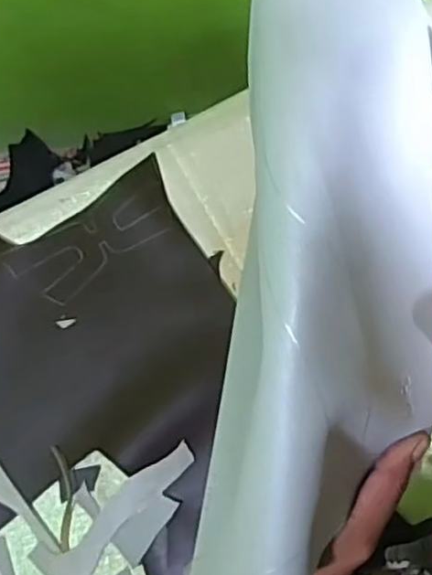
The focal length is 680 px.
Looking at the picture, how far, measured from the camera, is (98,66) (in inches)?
54.32

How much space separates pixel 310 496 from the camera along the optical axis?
31.7cm

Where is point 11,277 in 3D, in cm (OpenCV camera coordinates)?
(-23.2, -1.3, 83.9)

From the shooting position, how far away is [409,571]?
42.1 cm

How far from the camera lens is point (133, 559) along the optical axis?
2.468ft

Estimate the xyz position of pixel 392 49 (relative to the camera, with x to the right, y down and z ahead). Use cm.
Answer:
(8.0, -10.7, 29.6)

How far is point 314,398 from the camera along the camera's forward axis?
0.308m

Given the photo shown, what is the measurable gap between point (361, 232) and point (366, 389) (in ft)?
0.253

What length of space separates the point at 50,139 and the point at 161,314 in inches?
35.70

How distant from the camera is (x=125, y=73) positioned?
1.416 m

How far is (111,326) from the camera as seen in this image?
0.822 meters

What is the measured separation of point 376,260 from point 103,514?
559mm

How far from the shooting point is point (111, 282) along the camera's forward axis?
0.832m

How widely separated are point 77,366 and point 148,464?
0.469ft

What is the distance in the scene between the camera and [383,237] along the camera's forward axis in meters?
0.319

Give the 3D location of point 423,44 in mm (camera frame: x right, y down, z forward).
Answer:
(94, -111, 297)
